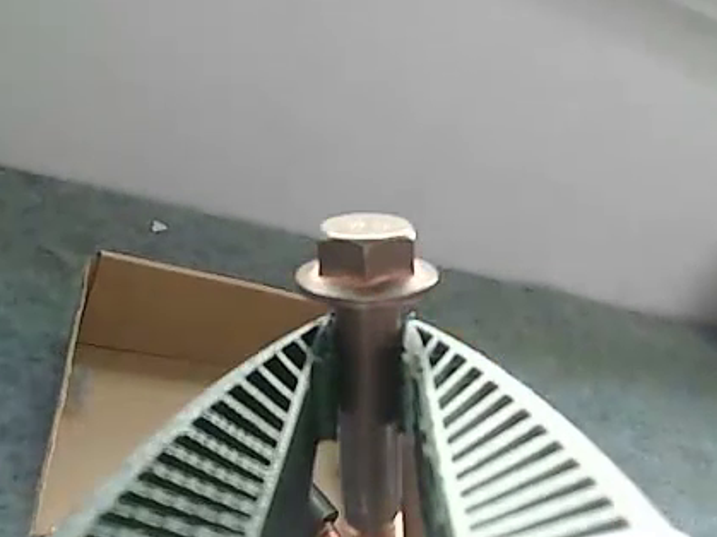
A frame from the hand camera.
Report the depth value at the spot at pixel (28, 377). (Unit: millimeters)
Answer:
348mm
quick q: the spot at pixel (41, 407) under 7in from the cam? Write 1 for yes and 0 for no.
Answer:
0
